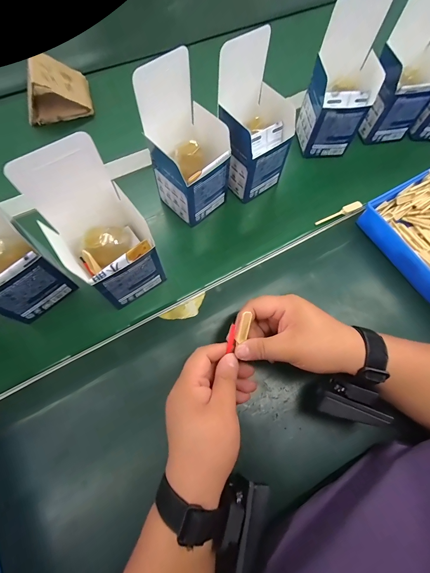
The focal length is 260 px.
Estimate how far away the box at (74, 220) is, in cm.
29.5
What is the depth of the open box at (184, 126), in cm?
34.5
